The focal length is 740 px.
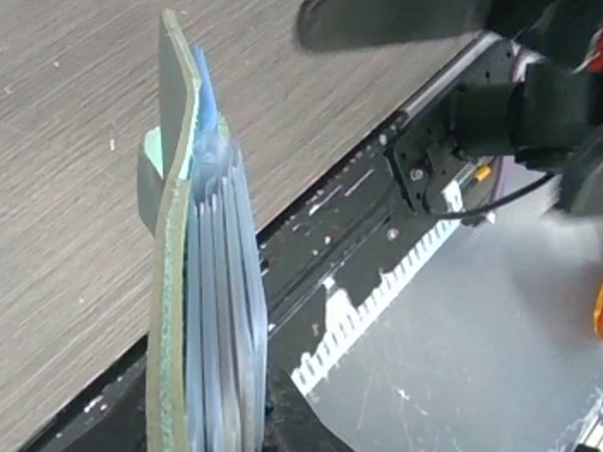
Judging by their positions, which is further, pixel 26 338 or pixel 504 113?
pixel 504 113

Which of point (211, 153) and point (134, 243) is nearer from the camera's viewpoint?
point (211, 153)

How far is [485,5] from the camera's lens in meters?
0.25

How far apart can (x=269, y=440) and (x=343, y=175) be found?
1.663 ft

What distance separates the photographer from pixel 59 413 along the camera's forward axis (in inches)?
17.09

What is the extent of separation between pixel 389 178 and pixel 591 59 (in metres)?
0.41

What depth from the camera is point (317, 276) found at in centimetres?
58.2

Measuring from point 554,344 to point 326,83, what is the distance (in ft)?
1.48

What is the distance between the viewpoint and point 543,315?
32.82 inches

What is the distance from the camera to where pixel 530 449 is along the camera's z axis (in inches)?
32.97

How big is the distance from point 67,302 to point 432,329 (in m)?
0.37

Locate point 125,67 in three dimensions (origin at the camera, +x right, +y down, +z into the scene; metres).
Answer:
(-0.109, -0.097, 0.456)

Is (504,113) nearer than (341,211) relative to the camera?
No

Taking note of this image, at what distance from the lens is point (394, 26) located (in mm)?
226

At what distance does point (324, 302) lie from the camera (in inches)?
23.15

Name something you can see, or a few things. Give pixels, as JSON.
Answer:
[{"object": "holder", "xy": [172, 297]}]

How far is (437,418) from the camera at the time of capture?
70.7cm

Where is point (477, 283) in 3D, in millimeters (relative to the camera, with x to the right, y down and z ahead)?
(168, 57, 737)
